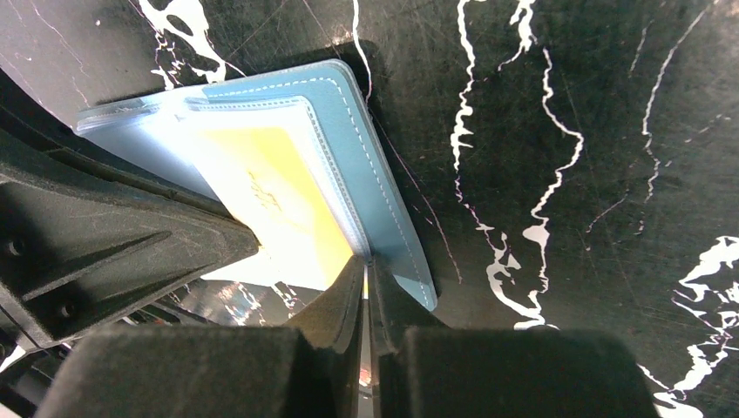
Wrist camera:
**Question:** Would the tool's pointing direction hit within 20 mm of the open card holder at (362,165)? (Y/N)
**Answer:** N

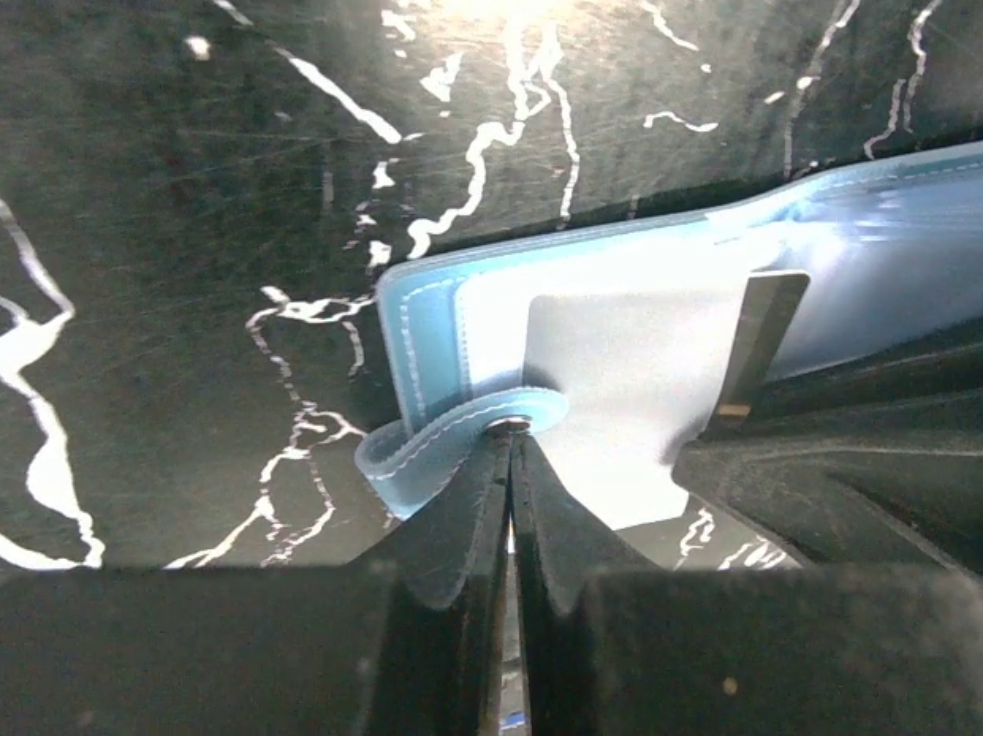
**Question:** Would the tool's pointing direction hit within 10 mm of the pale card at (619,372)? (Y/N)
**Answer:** N

